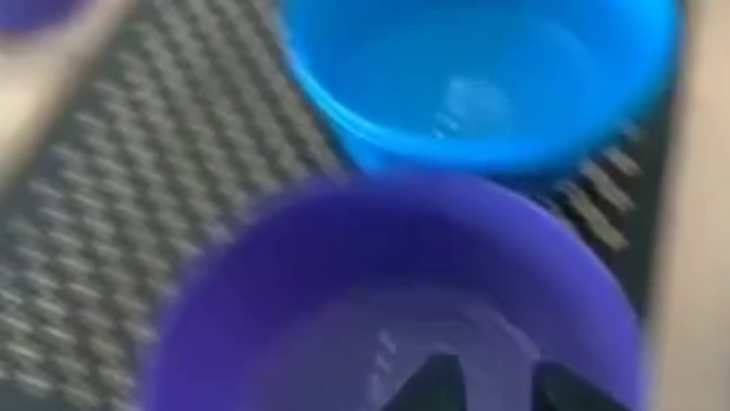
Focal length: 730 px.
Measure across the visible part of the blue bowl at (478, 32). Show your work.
Actual span ≈ 11.8 cm
Edges: (281, 29), (676, 29)
Apparent span = 676 - 281 = 395 px
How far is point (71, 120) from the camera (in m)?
0.269
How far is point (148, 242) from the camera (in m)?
0.242
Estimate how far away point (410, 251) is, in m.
0.212
